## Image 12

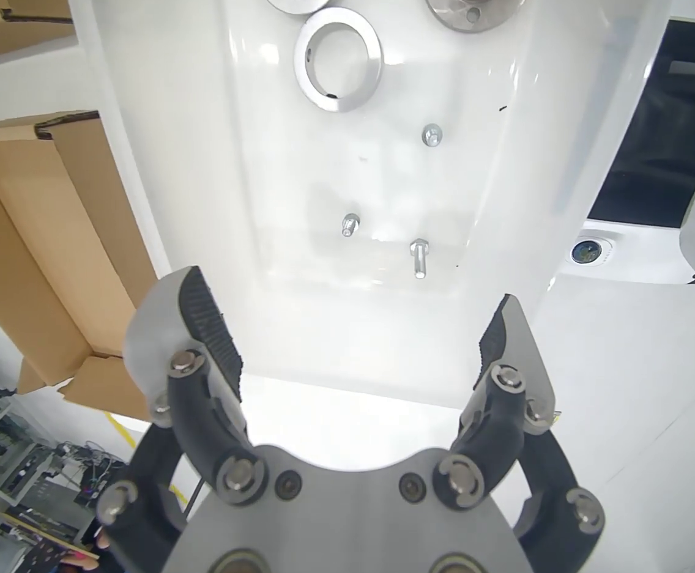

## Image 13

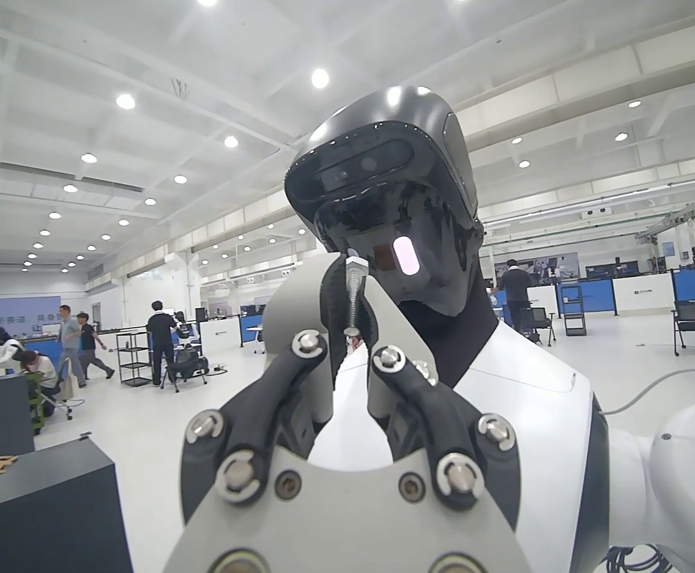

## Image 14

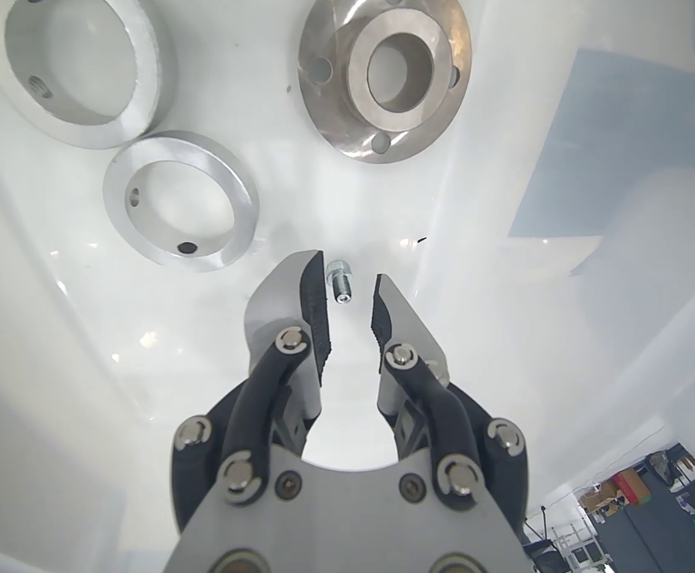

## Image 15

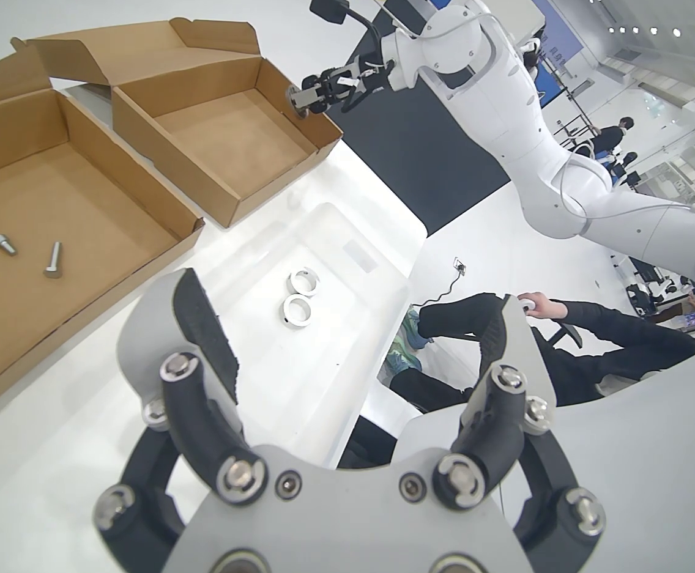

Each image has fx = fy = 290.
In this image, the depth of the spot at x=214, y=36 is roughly 56 centimeters.
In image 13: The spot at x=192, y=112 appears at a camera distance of 386 centimeters.
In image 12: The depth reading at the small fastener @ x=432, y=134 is 17 centimeters.
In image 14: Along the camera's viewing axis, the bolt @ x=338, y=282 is 13 centimeters out.
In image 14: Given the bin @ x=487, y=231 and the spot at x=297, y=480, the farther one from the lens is the bin @ x=487, y=231.
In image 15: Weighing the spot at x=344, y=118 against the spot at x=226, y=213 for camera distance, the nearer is the spot at x=226, y=213.
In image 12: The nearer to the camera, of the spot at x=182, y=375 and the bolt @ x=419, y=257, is the spot at x=182, y=375.
